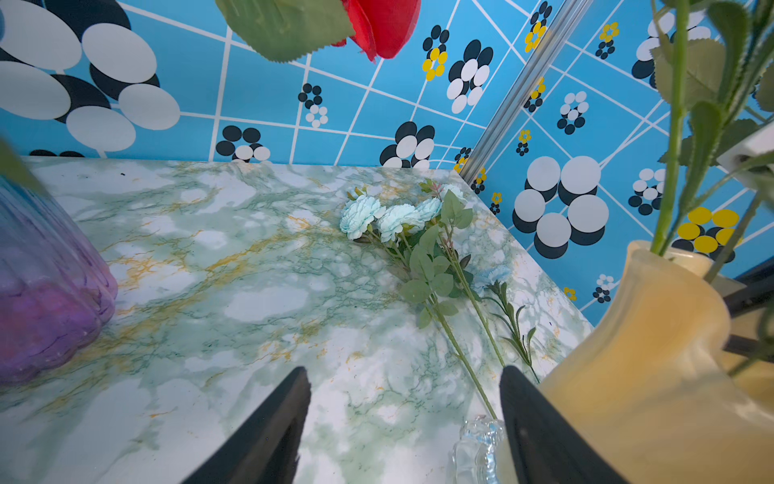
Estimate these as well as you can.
Question: Are the gripper fingertips closer than 10 cm to the green stem @ (439,316)? Yes or no?
Answer: no

Question: How far do the fingertips need to slide left or right to match up with the bloom @ (364,209) (centimeters)?
Answer: left 5.4 cm

Question: How far ahead of the fingertips is the bloom @ (364,209), measured along the gripper's pointing direction (centimeters)?
Answer: 31.8 cm

